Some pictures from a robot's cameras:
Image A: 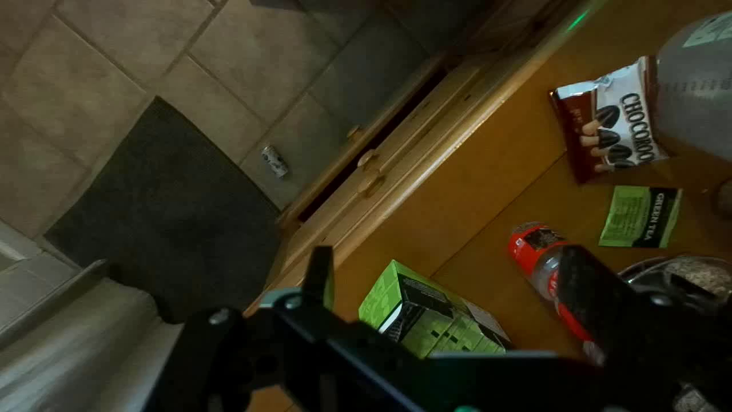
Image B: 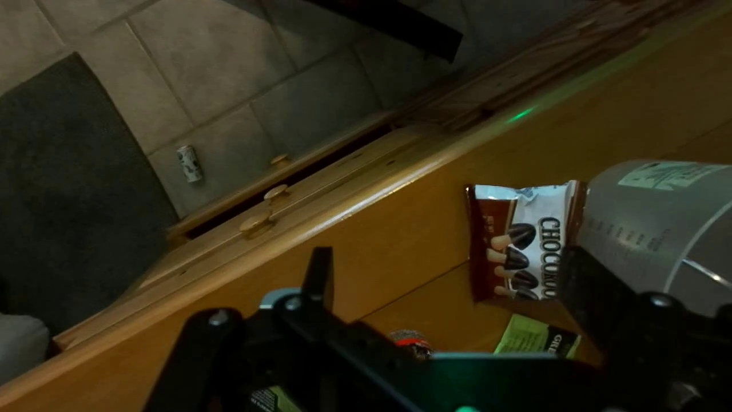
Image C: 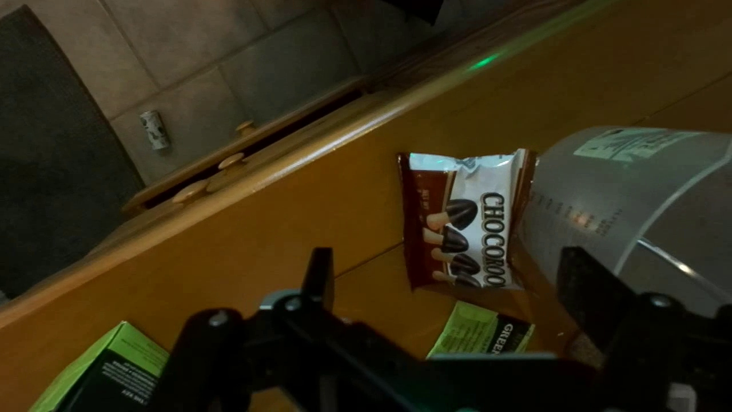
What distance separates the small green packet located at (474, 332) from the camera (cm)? ~32 cm
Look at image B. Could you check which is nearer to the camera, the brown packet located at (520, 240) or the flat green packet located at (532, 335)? the brown packet
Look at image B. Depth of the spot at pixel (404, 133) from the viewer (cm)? ~71 cm
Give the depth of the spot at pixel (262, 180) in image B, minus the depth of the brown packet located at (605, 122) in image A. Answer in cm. 50 cm
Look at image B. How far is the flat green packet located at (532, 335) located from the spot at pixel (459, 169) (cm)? ~16 cm
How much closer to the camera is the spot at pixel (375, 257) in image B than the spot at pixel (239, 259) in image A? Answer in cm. 104 cm
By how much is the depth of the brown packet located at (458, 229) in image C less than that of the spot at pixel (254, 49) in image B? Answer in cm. 84 cm
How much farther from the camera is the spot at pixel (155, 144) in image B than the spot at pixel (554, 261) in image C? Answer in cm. 91 cm
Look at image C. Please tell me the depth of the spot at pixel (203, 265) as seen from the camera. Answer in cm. ~28 cm
